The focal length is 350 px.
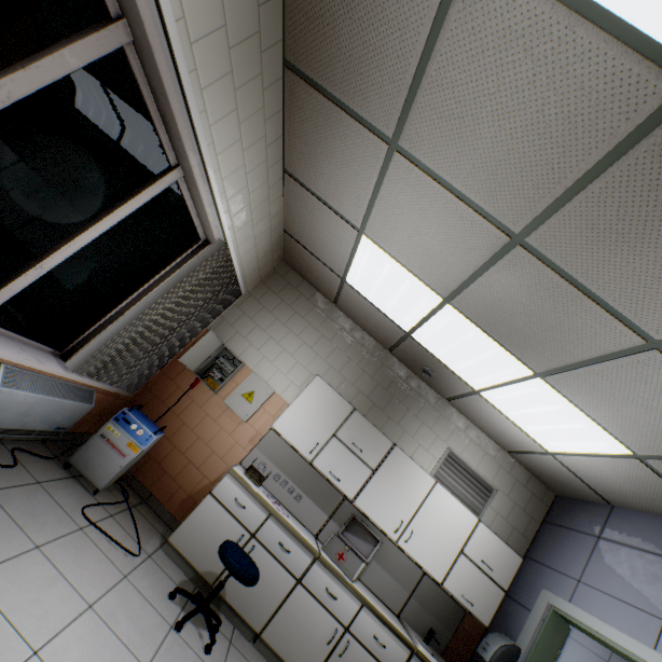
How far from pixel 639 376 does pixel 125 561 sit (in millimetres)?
3993

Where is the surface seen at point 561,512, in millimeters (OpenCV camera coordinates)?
(2779, 2194, 4216)

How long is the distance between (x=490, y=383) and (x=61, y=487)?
4045mm

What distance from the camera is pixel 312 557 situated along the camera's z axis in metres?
3.41

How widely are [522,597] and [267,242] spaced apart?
4939 mm

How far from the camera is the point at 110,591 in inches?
92.6

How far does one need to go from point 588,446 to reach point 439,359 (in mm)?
1564

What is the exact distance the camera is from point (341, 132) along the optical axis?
2.48 m

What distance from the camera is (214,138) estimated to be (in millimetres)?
2376

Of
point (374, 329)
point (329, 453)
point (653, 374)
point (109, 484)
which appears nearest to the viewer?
point (653, 374)

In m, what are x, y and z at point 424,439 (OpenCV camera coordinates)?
(1.21, 1.40, 4.49)

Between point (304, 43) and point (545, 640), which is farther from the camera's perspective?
point (545, 640)

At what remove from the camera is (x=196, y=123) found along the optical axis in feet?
6.63

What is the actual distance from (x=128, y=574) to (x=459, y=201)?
3627 millimetres

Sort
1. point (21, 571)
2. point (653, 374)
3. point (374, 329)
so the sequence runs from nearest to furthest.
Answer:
point (21, 571)
point (653, 374)
point (374, 329)

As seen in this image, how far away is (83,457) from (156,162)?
2649 millimetres

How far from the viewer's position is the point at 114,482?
3381 mm

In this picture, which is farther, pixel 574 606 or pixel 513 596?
pixel 513 596

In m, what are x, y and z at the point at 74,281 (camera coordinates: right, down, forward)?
(-1.88, -0.36, 2.51)

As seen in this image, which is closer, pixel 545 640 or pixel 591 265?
pixel 591 265

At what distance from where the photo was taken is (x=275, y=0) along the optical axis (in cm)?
202

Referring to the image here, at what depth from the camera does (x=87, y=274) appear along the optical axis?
2.56 metres

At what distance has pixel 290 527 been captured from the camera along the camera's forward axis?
3417 mm
